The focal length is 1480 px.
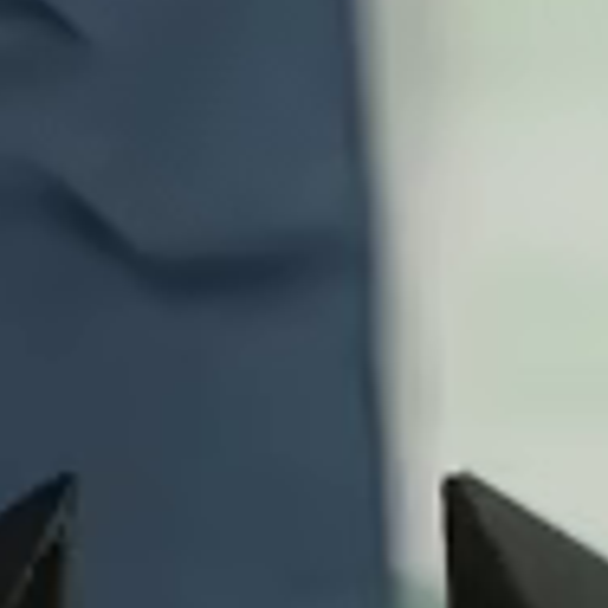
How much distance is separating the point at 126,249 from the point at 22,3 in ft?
0.219

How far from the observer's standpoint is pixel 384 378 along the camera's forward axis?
0.359 metres

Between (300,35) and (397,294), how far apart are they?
0.066 m

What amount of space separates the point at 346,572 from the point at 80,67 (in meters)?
0.142

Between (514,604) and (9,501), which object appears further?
(9,501)

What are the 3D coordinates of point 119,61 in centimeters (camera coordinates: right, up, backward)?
(-4.5, 6.0, -36.2)

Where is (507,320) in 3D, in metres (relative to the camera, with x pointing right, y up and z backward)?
(0.047, -0.004, -0.348)

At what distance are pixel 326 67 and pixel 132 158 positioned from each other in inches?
2.16

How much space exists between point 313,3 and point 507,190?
0.063 metres

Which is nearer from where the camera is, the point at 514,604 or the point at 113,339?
the point at 514,604

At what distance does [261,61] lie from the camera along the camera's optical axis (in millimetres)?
351

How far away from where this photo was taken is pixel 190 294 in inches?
14.49

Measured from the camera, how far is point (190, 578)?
38.5cm

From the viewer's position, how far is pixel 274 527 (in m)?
0.374

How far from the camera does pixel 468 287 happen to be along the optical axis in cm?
34.9

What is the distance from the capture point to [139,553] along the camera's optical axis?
0.388 meters

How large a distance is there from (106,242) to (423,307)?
0.268 ft

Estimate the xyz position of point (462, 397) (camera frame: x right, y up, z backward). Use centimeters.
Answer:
(3.7, -2.2, -35.5)

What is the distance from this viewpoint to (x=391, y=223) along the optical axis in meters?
0.351

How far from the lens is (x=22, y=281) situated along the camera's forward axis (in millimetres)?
381
